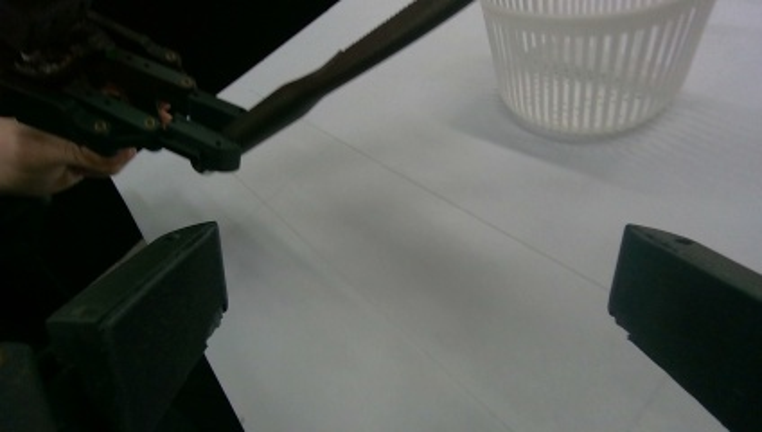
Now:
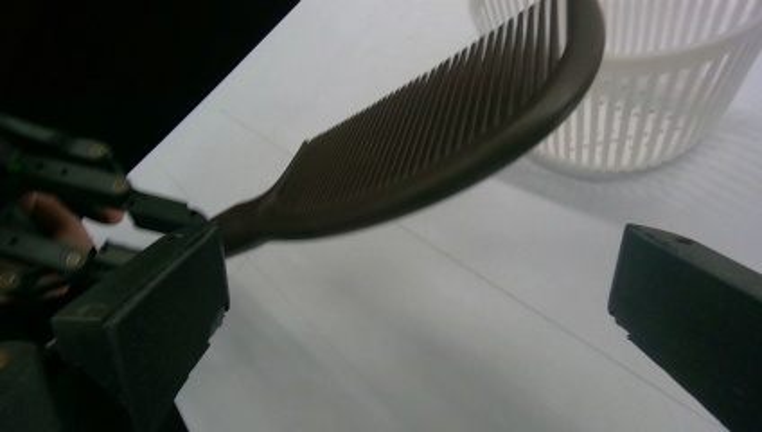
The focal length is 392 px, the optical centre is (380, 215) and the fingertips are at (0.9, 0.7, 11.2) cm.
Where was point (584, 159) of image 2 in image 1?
[564, 122]
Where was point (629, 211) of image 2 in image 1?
[602, 167]
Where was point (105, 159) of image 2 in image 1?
[176, 64]
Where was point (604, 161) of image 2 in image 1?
[580, 123]
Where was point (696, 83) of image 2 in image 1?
[650, 49]
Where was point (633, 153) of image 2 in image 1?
[604, 117]
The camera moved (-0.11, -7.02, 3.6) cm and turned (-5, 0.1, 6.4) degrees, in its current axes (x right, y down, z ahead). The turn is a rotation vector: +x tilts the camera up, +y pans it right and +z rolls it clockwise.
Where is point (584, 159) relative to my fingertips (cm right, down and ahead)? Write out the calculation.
In image 1: (564, 122)
Lens distortion: small
Corrected for the turn = (564, 122) rotated by (5, -0.1, -6.4) degrees = (554, 64)
Parallax in y = 64 - 159 = -95 px
Pixels from centre = 64 - 215 = -151 px
Depth = (focal length · move down - pixels from centre · move ahead) / parallax = (392 · (-7.02) - (-151) · 3.6) / (-95) = (-2751.84 - (-543.6)) / (-95) = -2208.24 / (-95) = 23.2 cm
Right of the camera ≈ 12.2 cm
Down from the camera ≈ -3.4 cm
From the fingertips = (right, down, depth) - fingertips = (12.2, -3.4, 23.2) - (0.9, 0.7, 11.2) = (11.3, -4.1, 12.0) cm
Would the fingertips close on that exact spot? no
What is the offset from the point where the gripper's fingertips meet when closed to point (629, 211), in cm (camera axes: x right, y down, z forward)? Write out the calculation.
In image 1: (602, 167)
Lens distortion: small
Corrected for the turn = (602, 167) rotated by (5, -0.1, -6.4) degrees = (596, 107)
Parallax in y = 107 - 211 = -104 px
Pixels from centre = 107 - 215 = -108 px
Depth = (focal length · move down - pixels from centre · move ahead) / parallax = (392 · (-7.02) - (-108) · 3.6) / (-104) = (-2751.84 - (-388.8)) / (-104) = -2363.04 / (-104) = 22.7 cm
Right of the camera ≈ 14.6 cm
Down from the camera ≈ -0.2 cm
From the fingertips = (right, down, depth) - fingertips = (14.6, -0.2, 22.7) - (0.9, 0.7, 11.2) = (13.7, -0.9, 11.5) cm
Would the fingertips close on that exact spot? no
